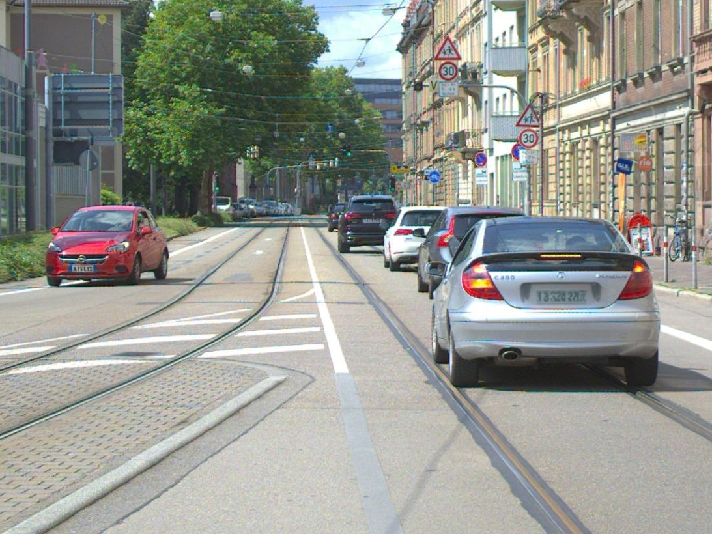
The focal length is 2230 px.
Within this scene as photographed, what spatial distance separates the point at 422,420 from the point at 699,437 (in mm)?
2101

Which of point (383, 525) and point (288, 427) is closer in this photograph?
point (383, 525)

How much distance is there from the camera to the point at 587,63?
77.7 m

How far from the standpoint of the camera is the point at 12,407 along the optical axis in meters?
16.6

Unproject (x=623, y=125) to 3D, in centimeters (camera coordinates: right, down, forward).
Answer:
(809, -426, 6755)

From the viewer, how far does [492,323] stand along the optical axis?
17498 mm

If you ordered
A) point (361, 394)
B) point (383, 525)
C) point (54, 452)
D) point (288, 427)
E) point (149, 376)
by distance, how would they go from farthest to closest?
1. point (149, 376)
2. point (361, 394)
3. point (288, 427)
4. point (54, 452)
5. point (383, 525)

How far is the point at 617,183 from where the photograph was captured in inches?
2791

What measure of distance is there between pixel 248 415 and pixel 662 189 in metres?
47.3

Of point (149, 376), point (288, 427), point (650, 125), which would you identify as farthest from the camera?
point (650, 125)

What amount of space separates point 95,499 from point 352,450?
9.28ft

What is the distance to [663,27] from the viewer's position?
61.1m

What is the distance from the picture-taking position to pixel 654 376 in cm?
1805

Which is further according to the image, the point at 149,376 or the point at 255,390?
the point at 149,376

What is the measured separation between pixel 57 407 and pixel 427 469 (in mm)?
4471

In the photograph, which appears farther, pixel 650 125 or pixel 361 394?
pixel 650 125

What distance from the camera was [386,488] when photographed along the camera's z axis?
12081 mm

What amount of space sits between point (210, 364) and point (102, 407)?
429cm

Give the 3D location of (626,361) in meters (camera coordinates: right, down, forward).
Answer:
(2.12, 0.73, 17.46)

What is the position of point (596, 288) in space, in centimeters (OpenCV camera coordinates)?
(188, 16, 1746)

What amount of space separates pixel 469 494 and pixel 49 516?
2.30 metres

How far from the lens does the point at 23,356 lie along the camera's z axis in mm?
22150

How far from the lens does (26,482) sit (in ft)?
40.2
